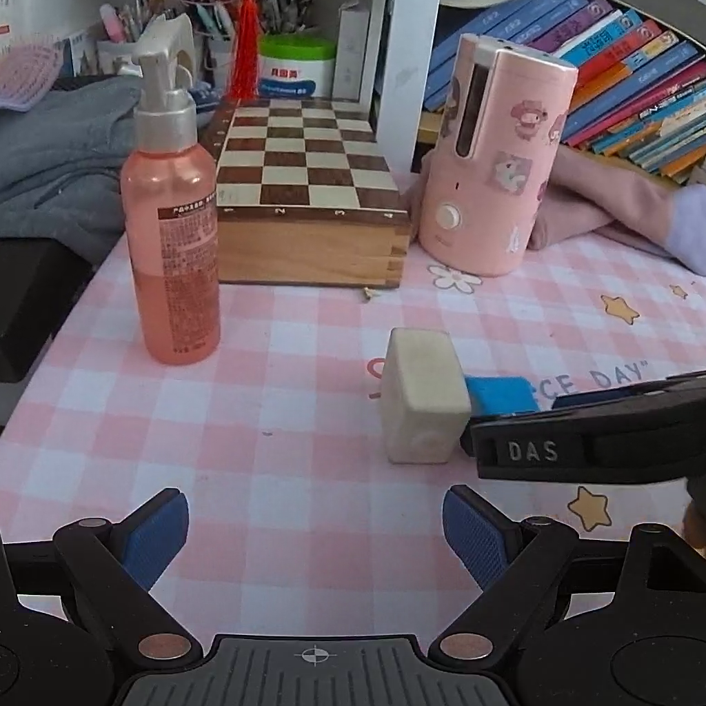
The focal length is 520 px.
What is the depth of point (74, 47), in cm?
49.0
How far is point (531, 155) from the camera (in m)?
0.288
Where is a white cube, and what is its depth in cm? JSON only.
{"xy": [425, 395], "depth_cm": 21.3}
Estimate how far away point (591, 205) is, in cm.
41.5
